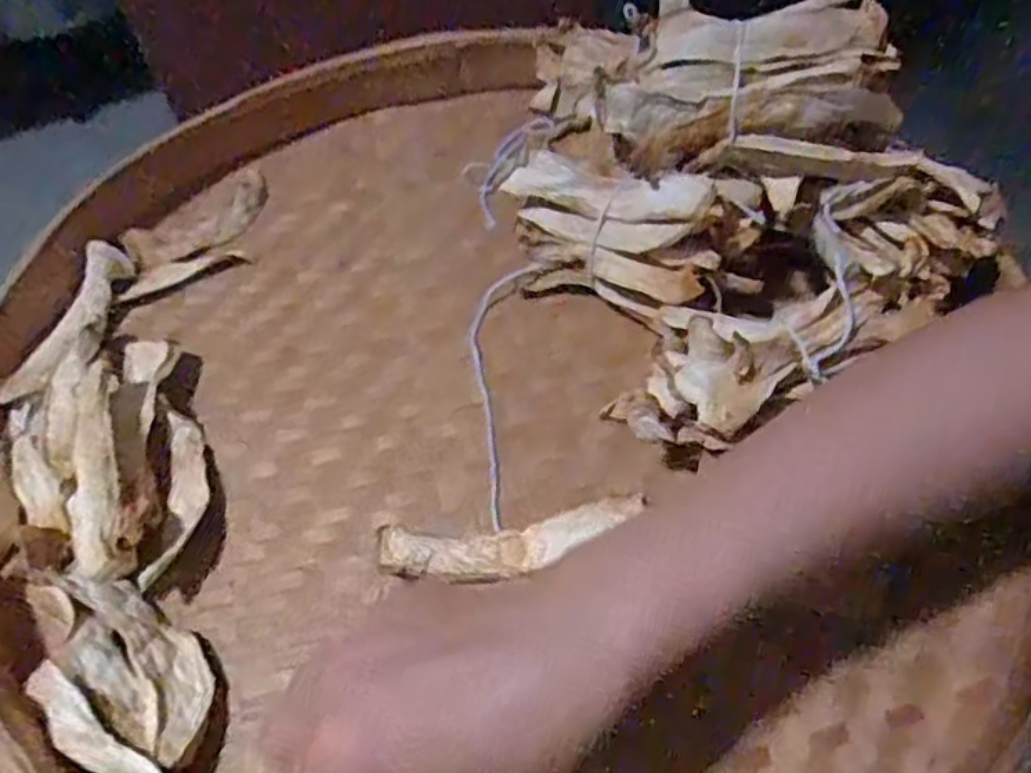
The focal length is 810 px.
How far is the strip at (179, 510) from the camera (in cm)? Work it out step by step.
Opposite edges: (175, 411), (142, 593)
Actual size ≈ 9.3 cm
Size in the image = √((175 − 142)² + (593 − 411)²) = 185 px
Depth = focal length × actual size ÷ size in the image = 810 × 9.3 ÷ 185 = 40.7 cm
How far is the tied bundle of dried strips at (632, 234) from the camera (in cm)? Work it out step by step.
Opposite edges: (498, 189), (763, 229)
Actual size ≈ 14.7 cm
Size in the image = √((763 − 498)² + (229 − 189)²) = 268 px
Depth = focal length × actual size ÷ size in the image = 810 × 14.7 ÷ 268 = 44.4 cm
